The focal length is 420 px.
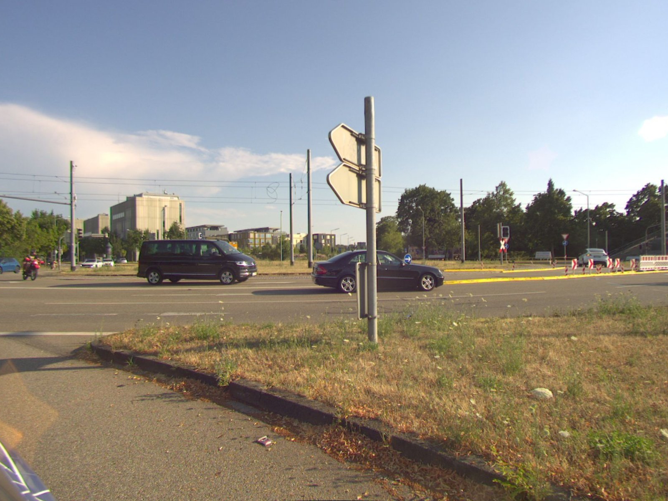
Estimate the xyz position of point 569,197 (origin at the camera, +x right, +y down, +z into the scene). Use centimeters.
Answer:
(3570, -781, 6281)

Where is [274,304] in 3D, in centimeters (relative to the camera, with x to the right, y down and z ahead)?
(-156, 140, 1103)

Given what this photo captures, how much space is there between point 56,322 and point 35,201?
2956 cm

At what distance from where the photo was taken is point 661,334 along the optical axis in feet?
19.7

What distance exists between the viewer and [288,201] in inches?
1562

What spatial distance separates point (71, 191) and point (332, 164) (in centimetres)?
3542

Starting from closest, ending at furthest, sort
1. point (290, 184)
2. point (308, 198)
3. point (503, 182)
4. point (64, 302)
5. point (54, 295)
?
point (64, 302) → point (54, 295) → point (308, 198) → point (290, 184) → point (503, 182)

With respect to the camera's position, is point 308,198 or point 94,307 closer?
point 94,307

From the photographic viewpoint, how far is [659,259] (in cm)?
2864

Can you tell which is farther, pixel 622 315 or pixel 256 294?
pixel 256 294

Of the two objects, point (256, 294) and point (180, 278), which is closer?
point (256, 294)

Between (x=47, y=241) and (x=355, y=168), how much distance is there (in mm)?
89627

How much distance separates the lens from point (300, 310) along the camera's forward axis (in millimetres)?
10159

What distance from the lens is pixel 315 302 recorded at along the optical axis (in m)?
11.6

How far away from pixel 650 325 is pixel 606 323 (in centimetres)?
58

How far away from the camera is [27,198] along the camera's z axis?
32.1 m

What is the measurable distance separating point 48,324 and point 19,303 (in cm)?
506

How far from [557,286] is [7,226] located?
64.9m

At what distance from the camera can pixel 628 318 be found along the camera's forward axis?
721cm

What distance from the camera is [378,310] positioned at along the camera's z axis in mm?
9989

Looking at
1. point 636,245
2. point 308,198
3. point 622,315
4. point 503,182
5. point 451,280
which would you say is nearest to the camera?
point 622,315

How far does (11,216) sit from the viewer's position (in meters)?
55.1

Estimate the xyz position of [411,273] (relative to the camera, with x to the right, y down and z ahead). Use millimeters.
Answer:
(2642, 768, 14284)
